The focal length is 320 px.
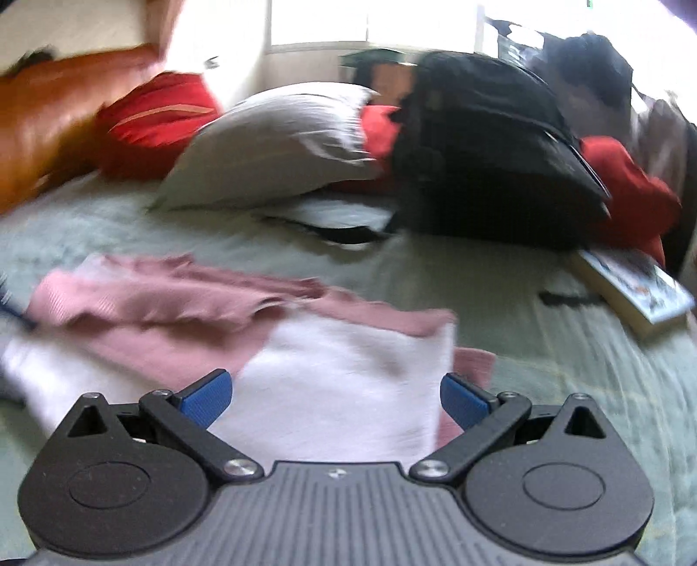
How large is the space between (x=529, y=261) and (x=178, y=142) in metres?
0.84

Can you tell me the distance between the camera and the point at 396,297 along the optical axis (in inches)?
13.46

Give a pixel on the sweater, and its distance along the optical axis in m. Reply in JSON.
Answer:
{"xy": [349, 370], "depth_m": 0.232}

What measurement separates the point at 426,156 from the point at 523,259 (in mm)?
210

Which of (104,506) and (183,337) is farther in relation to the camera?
(183,337)

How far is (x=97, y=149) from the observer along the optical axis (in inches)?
30.65

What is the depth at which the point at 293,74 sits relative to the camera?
1.98 m

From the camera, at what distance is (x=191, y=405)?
9.6cm

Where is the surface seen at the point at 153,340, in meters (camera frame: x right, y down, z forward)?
(-0.158, 0.036, 0.247)

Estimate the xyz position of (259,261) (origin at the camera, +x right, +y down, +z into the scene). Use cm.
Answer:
(-9.7, -4.7, 39.9)

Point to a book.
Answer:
[632, 292]

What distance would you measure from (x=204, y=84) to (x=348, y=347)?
126.9 cm

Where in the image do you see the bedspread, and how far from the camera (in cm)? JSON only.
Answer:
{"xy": [545, 348], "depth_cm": 27.5}

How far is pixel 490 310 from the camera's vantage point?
0.32 metres

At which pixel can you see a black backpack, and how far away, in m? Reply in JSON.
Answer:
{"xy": [488, 148], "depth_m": 0.354}

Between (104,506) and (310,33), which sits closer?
(104,506)

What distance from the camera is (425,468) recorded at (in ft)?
0.19

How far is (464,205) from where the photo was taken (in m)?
0.40

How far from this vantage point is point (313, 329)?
26.3 cm

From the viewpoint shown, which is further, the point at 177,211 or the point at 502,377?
the point at 177,211

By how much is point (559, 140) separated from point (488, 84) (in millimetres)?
143
